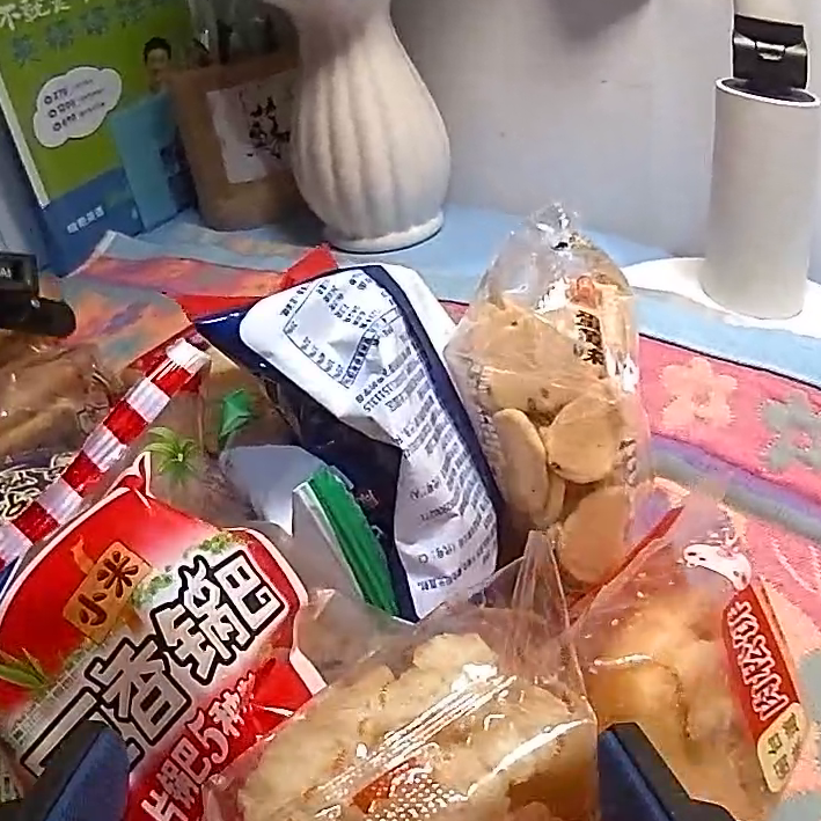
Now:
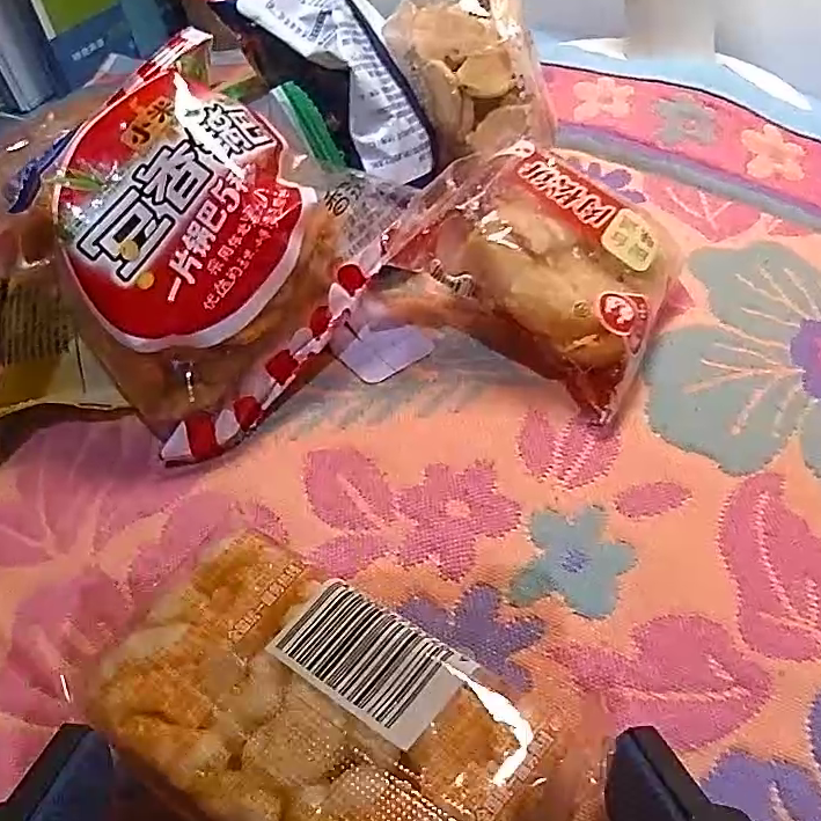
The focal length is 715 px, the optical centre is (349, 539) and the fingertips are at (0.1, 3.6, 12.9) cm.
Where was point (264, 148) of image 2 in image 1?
[269, 630]
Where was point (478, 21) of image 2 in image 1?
[581, 359]
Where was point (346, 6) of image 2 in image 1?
[398, 318]
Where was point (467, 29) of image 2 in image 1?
[562, 364]
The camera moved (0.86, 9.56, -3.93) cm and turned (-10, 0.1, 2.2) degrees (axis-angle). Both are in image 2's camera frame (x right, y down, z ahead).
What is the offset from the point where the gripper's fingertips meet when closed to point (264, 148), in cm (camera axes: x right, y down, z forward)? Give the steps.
In image 1: (269, 630)
Lens distortion: too large to triangulate
Estimated depth ≈ 16.2 cm
Right of the camera ≈ -2.2 cm
Down from the camera ≈ -10.0 cm
From the fingertips = (right, down, depth) - fingertips = (-2.2, -10.0, 16.2) - (0.1, 3.6, 12.9) = (-2.3, -13.6, 3.3) cm
Between the fingers? no
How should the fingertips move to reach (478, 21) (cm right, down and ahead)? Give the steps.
In image 1: (581, 359)
Lens distortion: too large to triangulate
Estimated depth ≈ 18.2 cm
Right of the camera ≈ 4.1 cm
Down from the camera ≈ -16.6 cm
From the fingertips = (right, down, depth) - fingertips = (4.1, -16.6, 18.2) - (0.1, 3.6, 12.9) = (4.0, -20.2, 5.3) cm
Between the fingers? no
